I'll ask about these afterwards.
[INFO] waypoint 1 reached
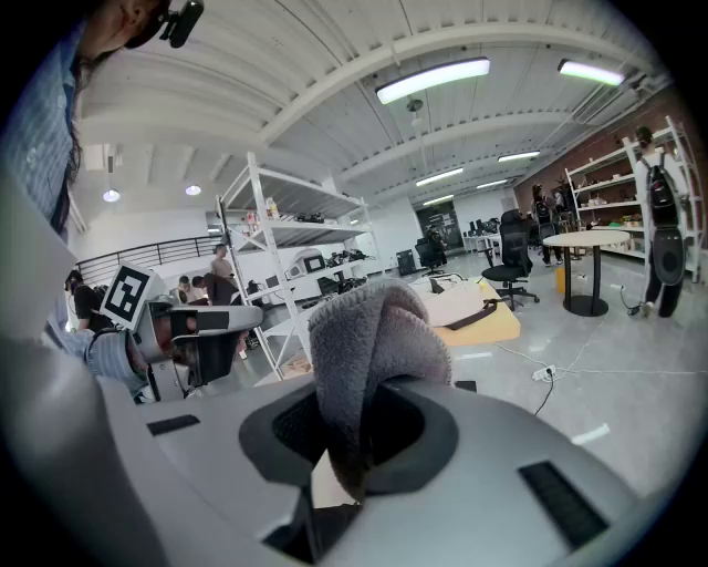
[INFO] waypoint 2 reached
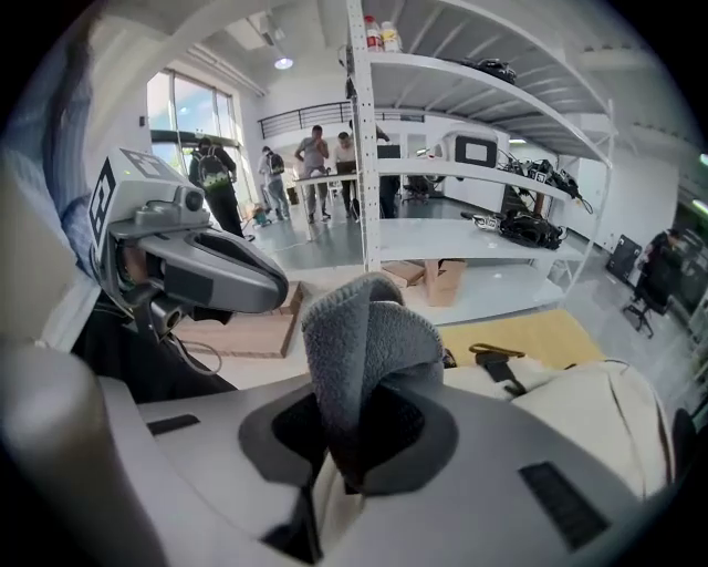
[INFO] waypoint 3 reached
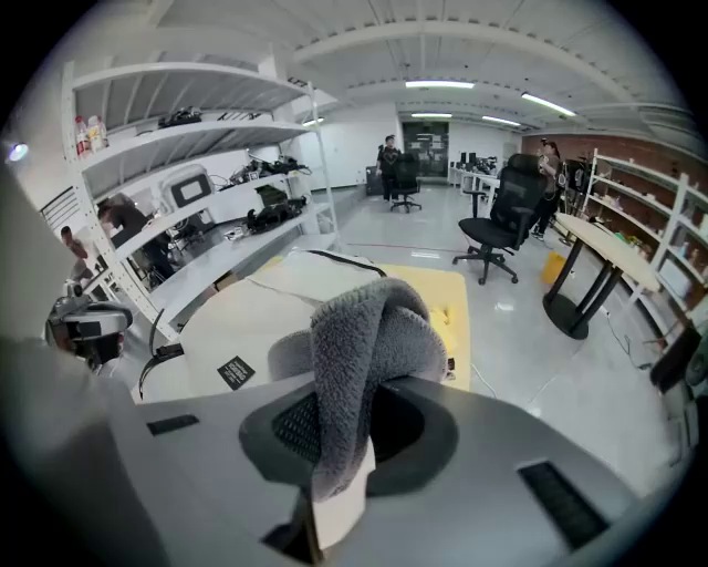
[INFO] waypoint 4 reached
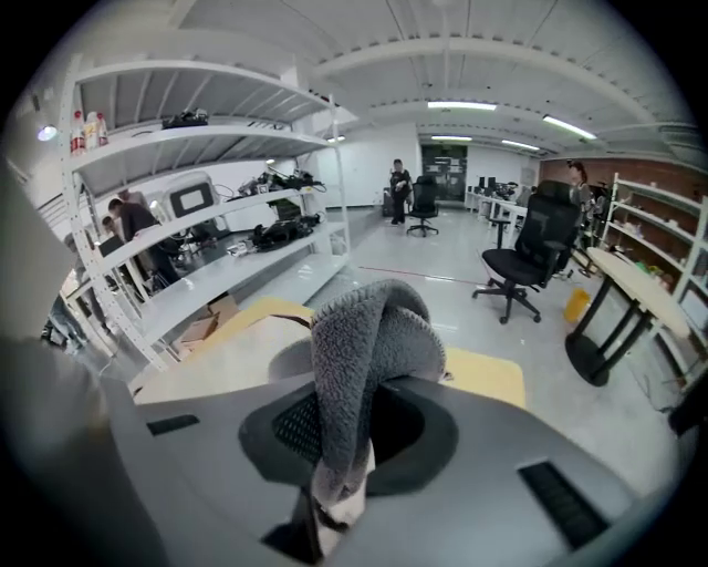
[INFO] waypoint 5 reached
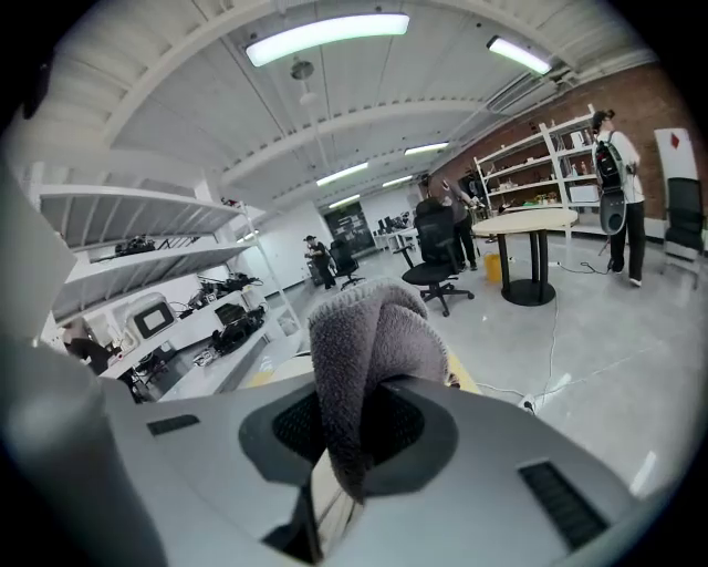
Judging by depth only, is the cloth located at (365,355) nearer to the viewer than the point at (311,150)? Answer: yes
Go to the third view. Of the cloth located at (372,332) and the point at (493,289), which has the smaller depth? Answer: The cloth located at (372,332) is nearer the lens.
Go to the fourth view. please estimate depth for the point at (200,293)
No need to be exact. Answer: I'd estimate 2 ft.
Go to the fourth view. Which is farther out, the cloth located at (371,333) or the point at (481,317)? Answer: The point at (481,317) is deeper.
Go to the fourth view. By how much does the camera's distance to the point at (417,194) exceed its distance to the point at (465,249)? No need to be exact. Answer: About 2 ft further away.
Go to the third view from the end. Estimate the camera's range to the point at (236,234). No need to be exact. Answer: About 4 ft.
